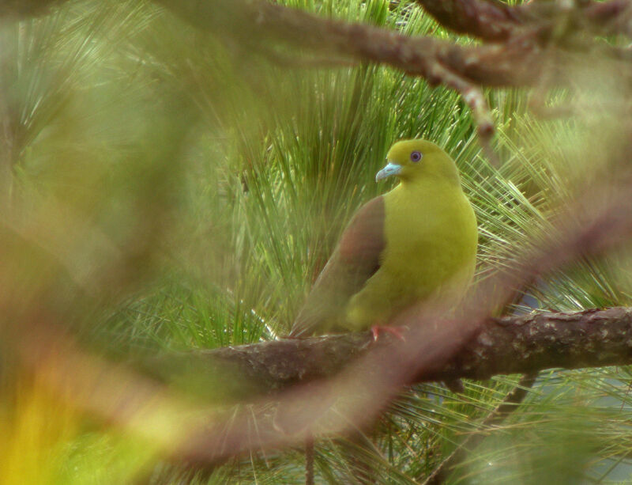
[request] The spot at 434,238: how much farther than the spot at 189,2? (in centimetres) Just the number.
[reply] 49.4
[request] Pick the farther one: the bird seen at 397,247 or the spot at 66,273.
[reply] bird seen at 397,247
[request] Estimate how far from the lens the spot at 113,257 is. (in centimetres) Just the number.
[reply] 57.6
